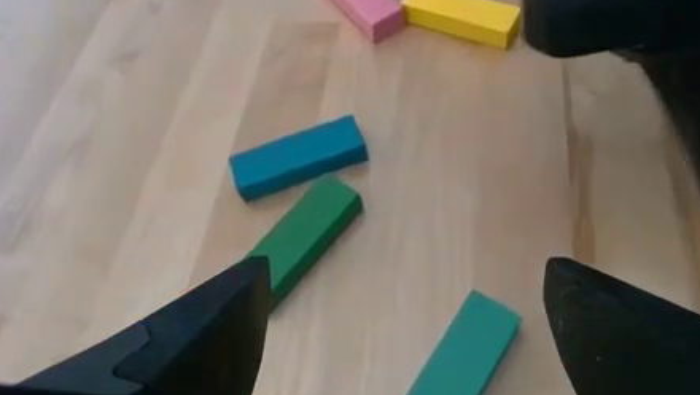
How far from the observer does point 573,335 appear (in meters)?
0.093

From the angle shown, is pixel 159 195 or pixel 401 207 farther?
pixel 159 195

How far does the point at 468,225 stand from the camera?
0.255 meters

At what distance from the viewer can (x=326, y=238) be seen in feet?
0.837

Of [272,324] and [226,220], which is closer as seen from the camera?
[272,324]

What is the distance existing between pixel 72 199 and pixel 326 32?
0.621ft

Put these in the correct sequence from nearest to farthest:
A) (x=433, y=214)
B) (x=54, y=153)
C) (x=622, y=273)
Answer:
(x=622, y=273)
(x=433, y=214)
(x=54, y=153)

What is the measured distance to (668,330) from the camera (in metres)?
0.071

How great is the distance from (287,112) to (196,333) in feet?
0.826

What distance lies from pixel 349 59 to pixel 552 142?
135mm

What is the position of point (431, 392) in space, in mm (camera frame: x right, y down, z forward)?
(33, 78, 206)

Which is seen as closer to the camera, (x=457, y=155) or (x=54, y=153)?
(x=457, y=155)

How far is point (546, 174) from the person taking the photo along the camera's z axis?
0.263 m

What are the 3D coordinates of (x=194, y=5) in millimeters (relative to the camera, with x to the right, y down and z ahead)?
(-115, -142, 382)

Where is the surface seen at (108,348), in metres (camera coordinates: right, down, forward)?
(-0.032, 0.020, 0.068)

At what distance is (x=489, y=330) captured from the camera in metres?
0.215

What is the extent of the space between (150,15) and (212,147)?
14.6 cm

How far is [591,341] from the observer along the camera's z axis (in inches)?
3.43

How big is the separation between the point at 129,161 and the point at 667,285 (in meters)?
0.294

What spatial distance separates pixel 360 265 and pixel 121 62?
234 mm

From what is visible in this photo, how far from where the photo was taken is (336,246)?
0.261m

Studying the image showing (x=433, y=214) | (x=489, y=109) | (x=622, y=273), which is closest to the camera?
(x=622, y=273)

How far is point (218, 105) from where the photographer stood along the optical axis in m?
0.324
